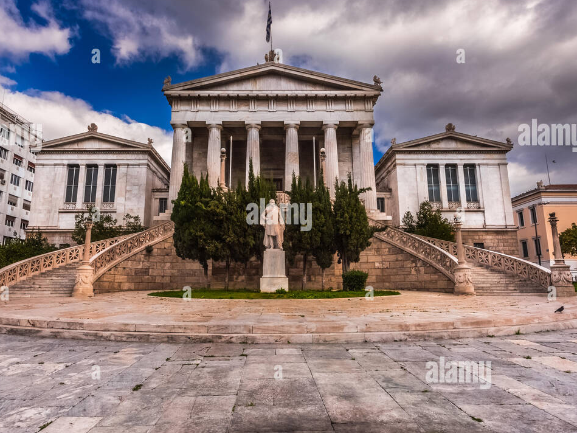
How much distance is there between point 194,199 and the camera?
17132 millimetres

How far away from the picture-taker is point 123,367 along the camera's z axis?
15.6 feet

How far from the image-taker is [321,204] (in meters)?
17.3

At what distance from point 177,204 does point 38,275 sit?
7987 mm

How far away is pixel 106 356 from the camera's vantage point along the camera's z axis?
5407mm

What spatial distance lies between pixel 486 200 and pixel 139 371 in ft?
133

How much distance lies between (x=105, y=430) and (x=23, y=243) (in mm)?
25209

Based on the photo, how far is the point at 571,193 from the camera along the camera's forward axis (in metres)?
49.6

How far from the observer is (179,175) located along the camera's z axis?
28979 millimetres

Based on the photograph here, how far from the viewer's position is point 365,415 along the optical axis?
306 cm

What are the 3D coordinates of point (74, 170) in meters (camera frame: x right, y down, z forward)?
(-23.91, -5.05, 36.79)

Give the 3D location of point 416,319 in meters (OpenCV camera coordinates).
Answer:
(3.03, 2.46, 7.78)

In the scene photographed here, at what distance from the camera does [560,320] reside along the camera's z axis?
334 inches

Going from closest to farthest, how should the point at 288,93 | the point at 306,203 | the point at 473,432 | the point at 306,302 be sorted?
the point at 473,432 → the point at 306,302 → the point at 306,203 → the point at 288,93

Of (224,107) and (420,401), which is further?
(224,107)

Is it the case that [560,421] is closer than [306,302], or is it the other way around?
[560,421]

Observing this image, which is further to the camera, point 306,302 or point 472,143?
point 472,143

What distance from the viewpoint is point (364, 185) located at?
98.8ft

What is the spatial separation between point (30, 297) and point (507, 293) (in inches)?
876

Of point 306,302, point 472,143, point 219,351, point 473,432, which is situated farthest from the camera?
point 472,143

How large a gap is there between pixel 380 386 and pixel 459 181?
38.9m

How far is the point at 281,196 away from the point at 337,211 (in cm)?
306

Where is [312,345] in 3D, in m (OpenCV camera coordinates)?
(0.47, 2.54, 6.31)
